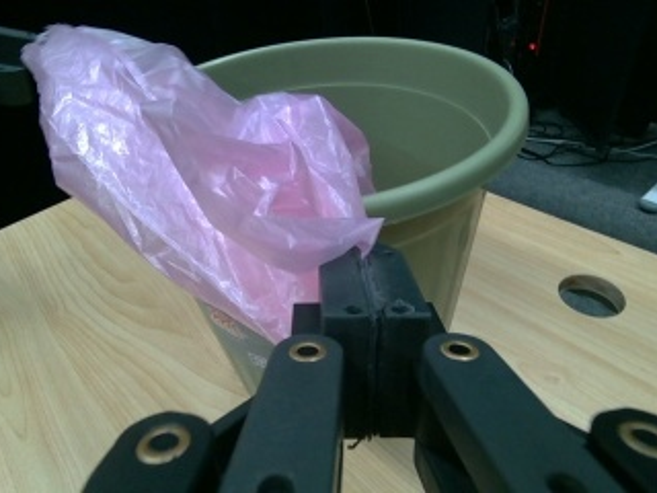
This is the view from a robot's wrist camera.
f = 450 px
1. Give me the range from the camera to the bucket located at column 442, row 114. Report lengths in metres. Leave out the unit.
0.29
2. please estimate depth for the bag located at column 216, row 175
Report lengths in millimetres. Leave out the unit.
134
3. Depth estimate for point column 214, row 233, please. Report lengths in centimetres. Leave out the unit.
13
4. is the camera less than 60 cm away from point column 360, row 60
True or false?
True.
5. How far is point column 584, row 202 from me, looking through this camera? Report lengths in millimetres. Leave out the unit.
1532
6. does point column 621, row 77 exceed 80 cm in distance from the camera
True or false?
True.
